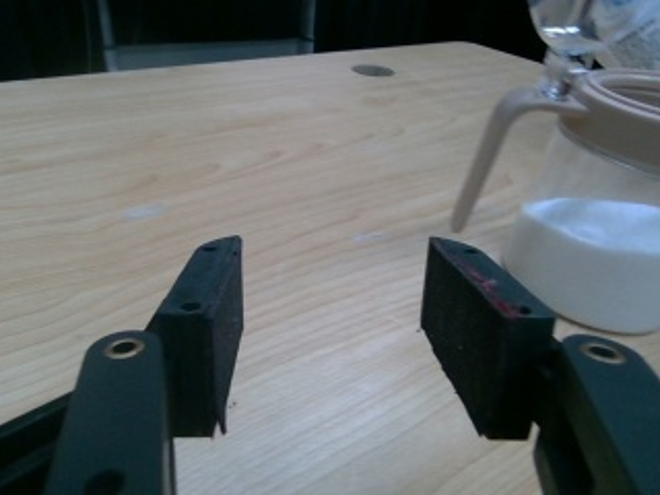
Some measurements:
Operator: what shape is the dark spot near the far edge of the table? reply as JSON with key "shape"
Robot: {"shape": "oval"}
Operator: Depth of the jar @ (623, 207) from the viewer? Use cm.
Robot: 18.1cm.
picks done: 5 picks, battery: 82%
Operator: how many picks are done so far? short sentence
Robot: 5 picks are done so far.
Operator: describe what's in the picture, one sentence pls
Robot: Two dark gripper fingers are open over a light wood-grain table, with a clear container of white contents and a beige handle on the right.
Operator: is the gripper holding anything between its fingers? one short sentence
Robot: No, there is nothing between the fingers.
